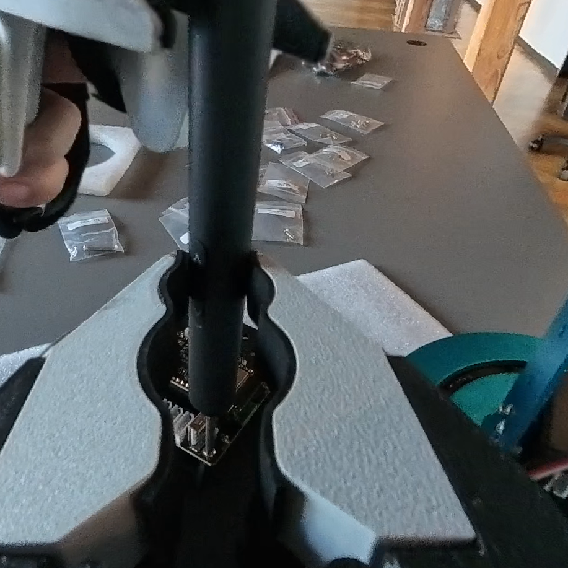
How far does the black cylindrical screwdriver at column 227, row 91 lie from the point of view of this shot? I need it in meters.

0.098

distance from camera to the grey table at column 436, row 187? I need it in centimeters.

48.4

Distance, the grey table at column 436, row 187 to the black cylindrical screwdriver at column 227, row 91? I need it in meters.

0.416

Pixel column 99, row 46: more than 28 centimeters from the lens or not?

No.

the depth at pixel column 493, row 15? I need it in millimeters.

2596

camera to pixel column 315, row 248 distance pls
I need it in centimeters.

38.3

